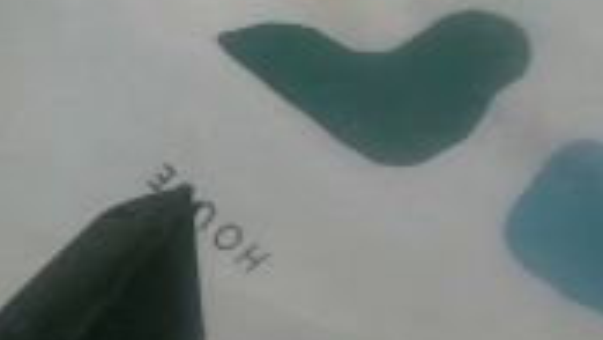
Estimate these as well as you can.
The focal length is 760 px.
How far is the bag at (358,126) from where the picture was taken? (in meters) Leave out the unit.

0.266

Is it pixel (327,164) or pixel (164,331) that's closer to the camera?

pixel (164,331)

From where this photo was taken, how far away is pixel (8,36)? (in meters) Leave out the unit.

0.312

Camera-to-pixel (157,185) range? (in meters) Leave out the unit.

0.253

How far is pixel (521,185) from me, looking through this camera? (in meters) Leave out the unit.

0.237

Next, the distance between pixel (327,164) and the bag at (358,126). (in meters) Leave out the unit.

0.022

